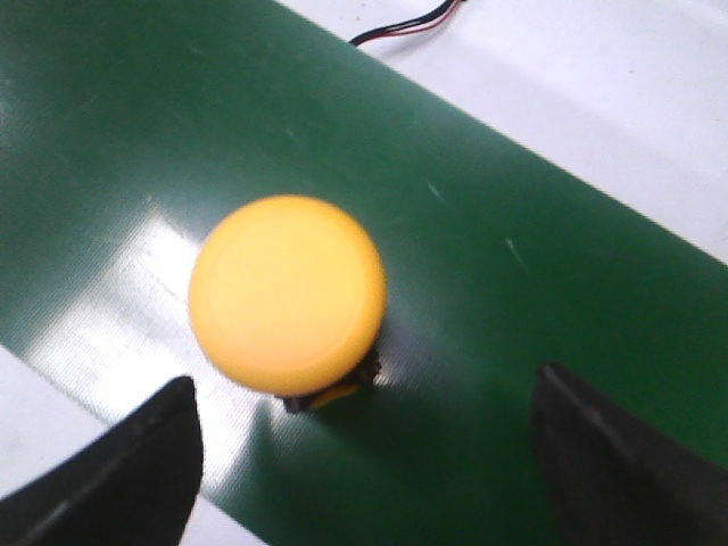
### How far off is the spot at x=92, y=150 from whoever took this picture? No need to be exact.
Around 19 cm

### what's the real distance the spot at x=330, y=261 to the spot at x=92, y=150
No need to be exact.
Around 13 cm

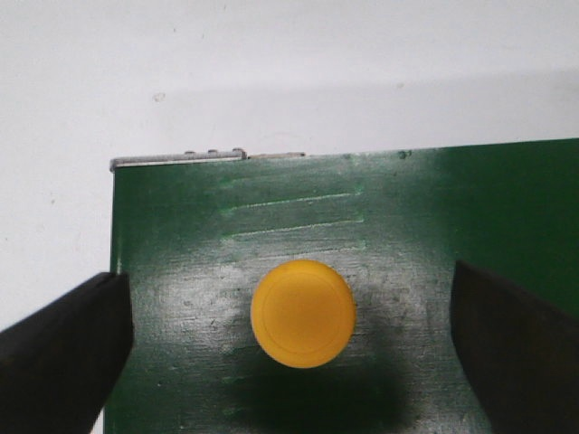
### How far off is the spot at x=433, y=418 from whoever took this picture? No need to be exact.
Around 21 cm

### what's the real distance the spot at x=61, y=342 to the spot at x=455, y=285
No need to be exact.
Around 8 cm

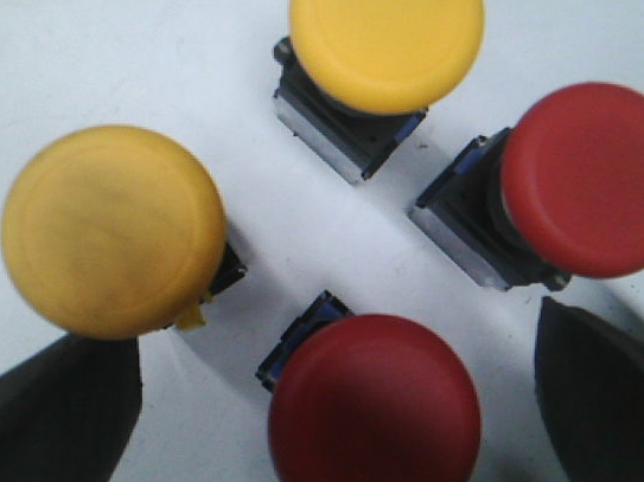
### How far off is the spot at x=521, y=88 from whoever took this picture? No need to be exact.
Around 19 cm

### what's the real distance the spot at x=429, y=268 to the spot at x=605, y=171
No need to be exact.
Around 8 cm

